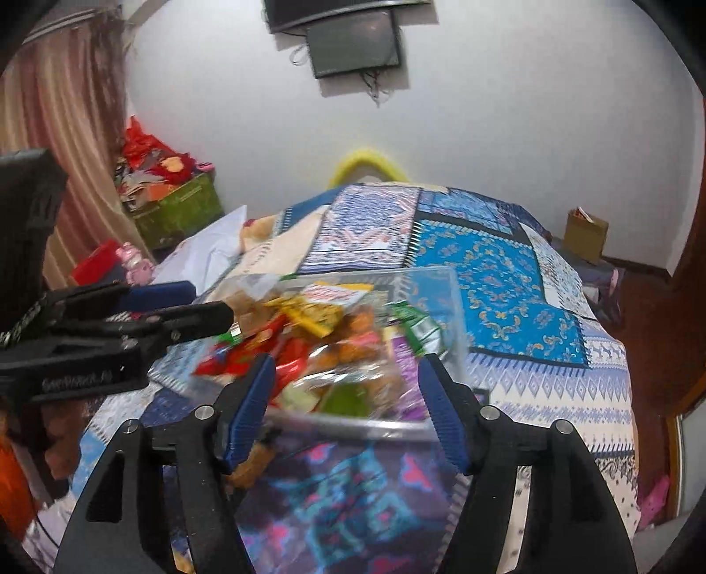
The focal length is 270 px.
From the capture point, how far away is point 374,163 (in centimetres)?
119.2

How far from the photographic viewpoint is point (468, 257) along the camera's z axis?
1.296 ft

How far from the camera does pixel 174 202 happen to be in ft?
4.097

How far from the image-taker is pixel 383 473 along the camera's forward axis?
19.7 centimetres

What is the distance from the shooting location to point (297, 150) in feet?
4.149

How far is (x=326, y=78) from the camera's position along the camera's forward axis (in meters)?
0.969

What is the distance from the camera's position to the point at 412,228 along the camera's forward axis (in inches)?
17.41

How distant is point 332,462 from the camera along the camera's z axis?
21.1 cm

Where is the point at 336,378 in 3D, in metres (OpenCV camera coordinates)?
(-0.007, 0.073, 0.226)

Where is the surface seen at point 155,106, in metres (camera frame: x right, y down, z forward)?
(-1.298, -1.278, 1.196)

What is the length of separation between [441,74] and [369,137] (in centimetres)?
46.9

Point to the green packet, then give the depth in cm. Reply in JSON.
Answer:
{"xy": [417, 324], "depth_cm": 24.4}

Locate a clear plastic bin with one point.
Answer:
(434,287)

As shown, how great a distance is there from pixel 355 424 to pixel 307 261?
0.315m

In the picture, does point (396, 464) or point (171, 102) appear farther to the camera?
point (171, 102)

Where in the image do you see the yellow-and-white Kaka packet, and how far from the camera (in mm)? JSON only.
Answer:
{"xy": [328, 295], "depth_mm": 241}

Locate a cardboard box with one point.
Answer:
(587, 236)

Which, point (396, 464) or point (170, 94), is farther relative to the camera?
point (170, 94)

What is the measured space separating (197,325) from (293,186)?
1.452 meters

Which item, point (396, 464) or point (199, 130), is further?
point (199, 130)

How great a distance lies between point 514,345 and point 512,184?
113.9 cm
